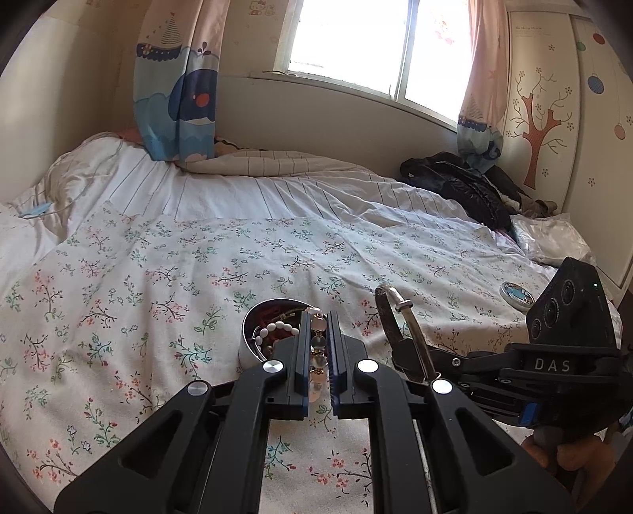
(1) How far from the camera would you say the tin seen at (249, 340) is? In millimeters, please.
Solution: 215
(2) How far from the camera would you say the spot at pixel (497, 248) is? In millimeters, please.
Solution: 663
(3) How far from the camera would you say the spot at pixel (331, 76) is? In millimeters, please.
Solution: 1035
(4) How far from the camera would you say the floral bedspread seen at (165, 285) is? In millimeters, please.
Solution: 296
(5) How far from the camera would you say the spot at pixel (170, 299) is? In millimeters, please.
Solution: 267
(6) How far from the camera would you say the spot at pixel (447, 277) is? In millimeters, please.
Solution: 424
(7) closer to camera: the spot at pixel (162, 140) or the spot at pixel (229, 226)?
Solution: spot at pixel (229, 226)
